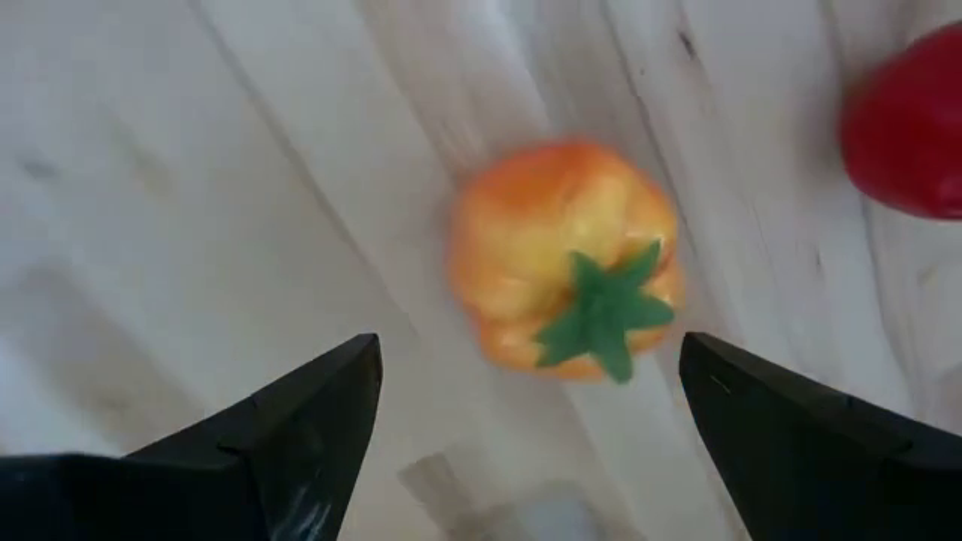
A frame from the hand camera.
distance camera the orange tomato near (565, 269) approx. 13.6 cm
Would the orange tomato near (565, 269) go between two walls 10 cm apart? Answer yes or no. yes
i need the depth for the red tomato near (904, 110) approx. 16.3 cm
